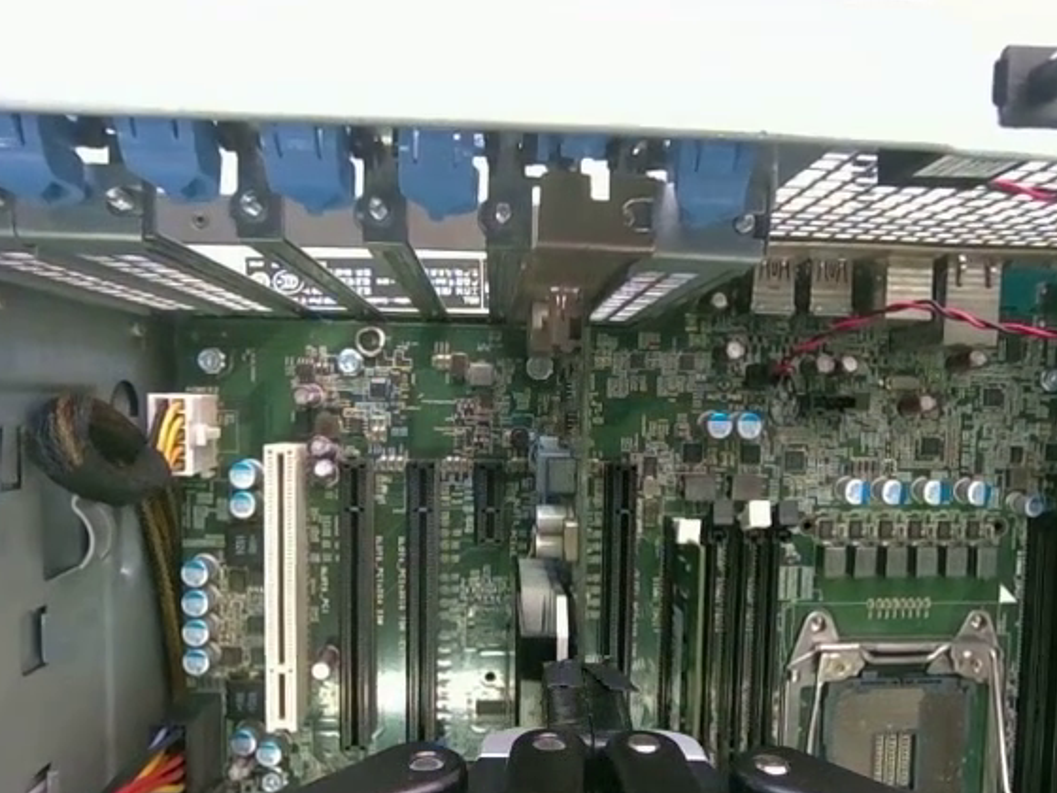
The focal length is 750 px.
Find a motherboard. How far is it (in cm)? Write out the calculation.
Position in the image: (778, 527)
Opposite edges: (186, 544), (1024, 564)
Span in the image = √((1024 − 186)² + (564 − 544)²) = 838 px
Real span ≈ 27.2 cm
Depth = focal length × real span ÷ span in the image = 750 × 27.2 ÷ 838 = 24.3 cm
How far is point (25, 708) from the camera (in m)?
0.17
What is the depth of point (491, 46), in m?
0.08
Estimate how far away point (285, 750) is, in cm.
23.0
